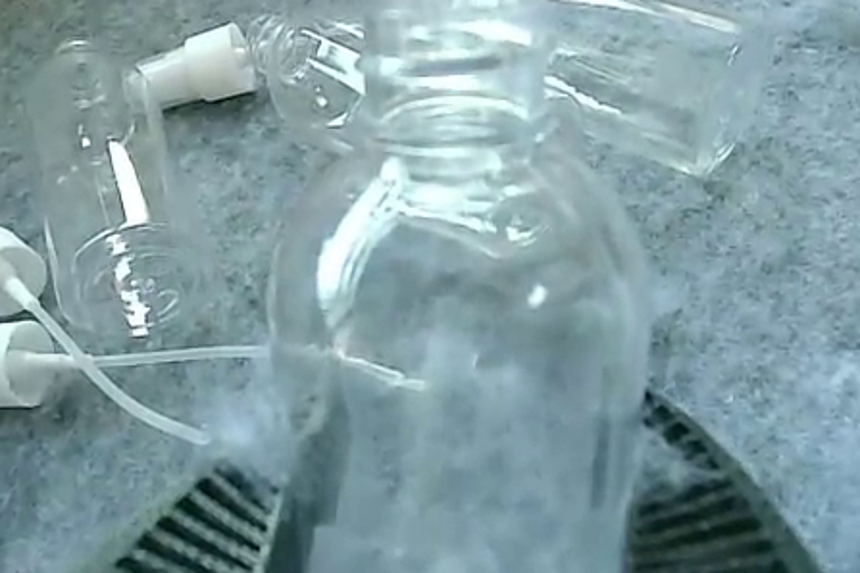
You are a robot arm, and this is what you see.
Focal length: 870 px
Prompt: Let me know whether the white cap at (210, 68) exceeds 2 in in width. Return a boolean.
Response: False

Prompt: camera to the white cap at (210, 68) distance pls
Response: 11.4 in.

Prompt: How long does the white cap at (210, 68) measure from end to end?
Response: 1.4 in.

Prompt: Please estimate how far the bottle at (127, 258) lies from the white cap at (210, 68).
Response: 2.8 in.

